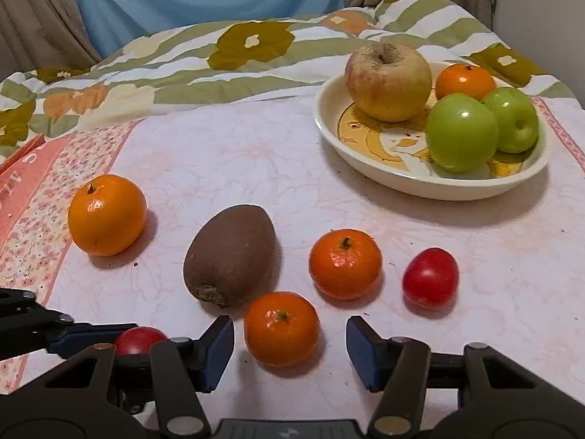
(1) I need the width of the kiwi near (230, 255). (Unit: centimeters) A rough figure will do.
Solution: 6 cm
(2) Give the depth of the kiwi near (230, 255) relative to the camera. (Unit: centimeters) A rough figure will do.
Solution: 18 cm
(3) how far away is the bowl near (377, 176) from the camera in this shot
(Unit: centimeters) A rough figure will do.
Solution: 22 cm
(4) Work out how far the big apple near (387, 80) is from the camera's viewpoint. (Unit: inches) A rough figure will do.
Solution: 9 in
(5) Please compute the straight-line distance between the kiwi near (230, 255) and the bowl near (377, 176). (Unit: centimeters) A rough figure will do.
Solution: 11 cm
